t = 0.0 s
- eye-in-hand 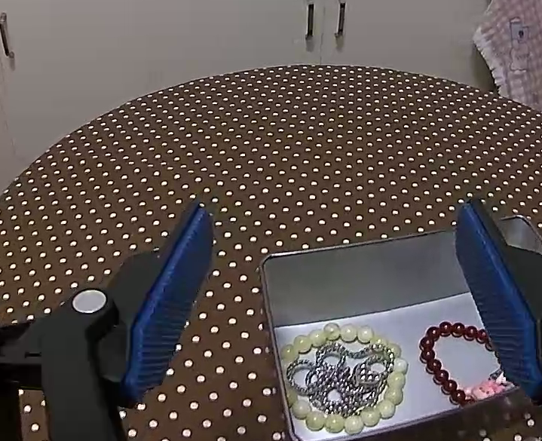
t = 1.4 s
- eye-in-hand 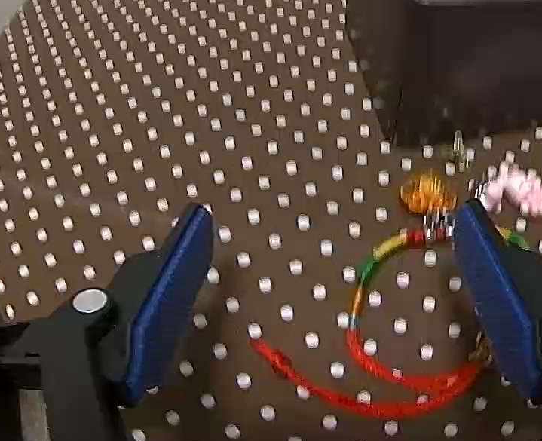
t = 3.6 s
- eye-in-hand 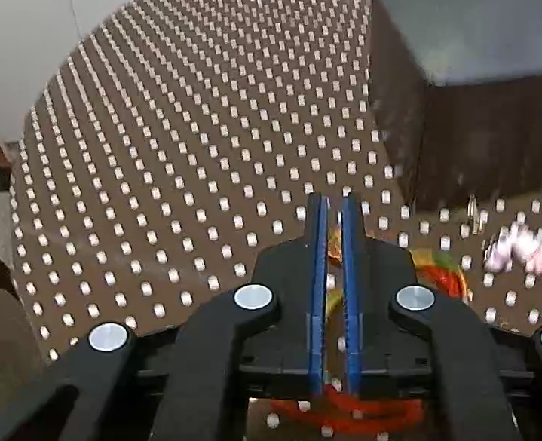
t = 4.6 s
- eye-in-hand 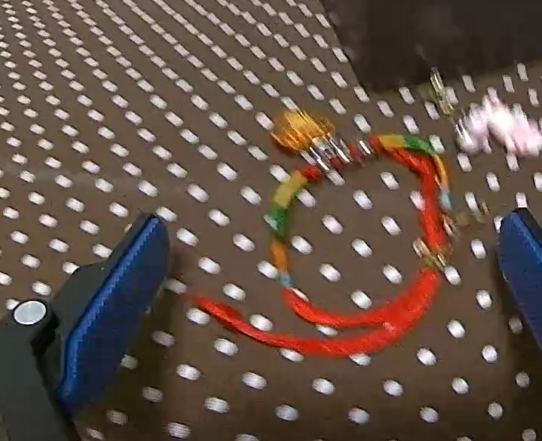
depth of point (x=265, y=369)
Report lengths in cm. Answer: approx. 11.7 centimetres
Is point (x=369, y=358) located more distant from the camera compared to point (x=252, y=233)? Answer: no
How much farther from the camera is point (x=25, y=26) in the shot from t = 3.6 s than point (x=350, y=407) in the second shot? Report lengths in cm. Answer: 84.3 centimetres
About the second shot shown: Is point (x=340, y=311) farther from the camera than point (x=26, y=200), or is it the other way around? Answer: point (x=26, y=200)
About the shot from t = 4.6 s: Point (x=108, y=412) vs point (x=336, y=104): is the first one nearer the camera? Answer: yes
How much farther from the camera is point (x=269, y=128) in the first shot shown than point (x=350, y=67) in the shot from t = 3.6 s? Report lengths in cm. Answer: 13.2 centimetres
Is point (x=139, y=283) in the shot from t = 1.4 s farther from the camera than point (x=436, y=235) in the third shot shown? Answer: no
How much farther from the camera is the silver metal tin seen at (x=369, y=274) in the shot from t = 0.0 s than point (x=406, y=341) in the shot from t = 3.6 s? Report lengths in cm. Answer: 15.8 centimetres
